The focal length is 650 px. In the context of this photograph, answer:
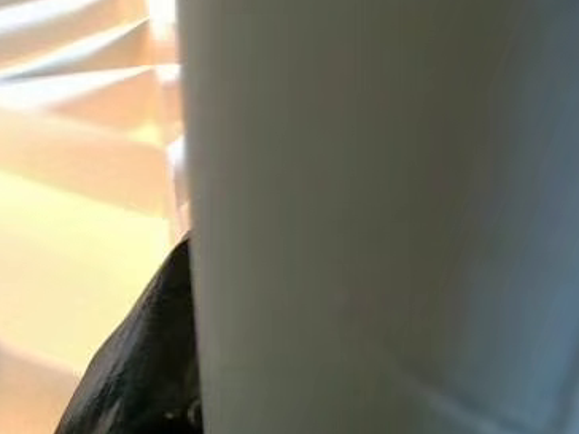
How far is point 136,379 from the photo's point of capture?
6.6 cm

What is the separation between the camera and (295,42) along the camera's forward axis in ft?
0.174

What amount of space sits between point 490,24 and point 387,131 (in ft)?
0.038

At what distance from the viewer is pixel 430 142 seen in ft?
0.167

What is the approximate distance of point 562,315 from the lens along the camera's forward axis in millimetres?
56

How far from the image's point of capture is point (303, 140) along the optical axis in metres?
0.056

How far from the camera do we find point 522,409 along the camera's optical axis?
0.197 feet

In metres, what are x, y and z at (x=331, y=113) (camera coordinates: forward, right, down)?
(0.054, 0.004, -0.009)

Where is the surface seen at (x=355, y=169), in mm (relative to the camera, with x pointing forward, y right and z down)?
(54, 6, -4)

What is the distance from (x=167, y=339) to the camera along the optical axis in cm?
6.9

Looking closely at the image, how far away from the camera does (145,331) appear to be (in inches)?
2.75

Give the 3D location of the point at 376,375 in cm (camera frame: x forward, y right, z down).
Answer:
(6.1, 0.8, 1.5)

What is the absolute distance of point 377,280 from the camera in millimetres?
57

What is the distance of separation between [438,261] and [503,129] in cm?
1.3
